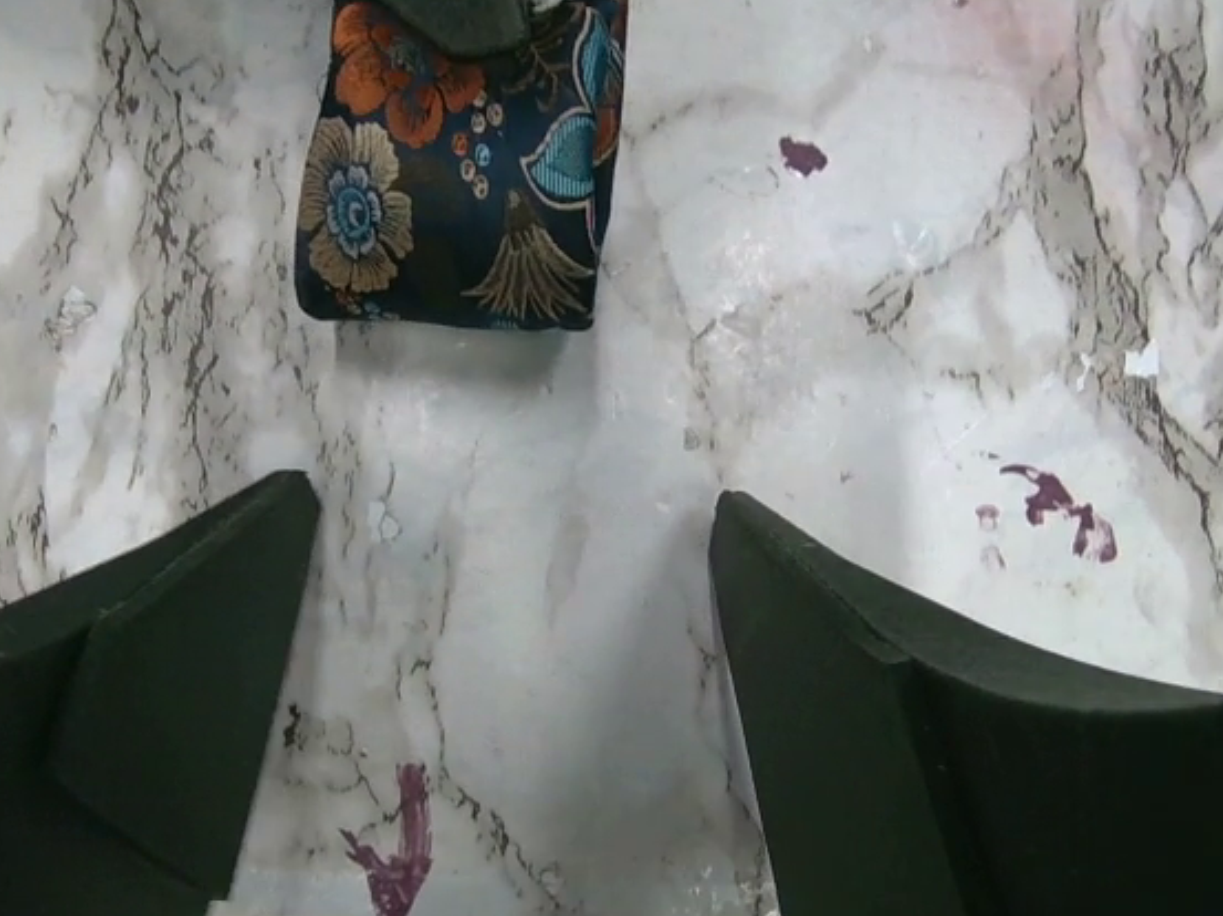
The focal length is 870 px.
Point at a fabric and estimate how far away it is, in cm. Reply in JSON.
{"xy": [458, 175], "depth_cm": 12.9}
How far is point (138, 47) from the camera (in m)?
0.166
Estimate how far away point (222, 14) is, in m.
0.168
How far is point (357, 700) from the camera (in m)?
0.149
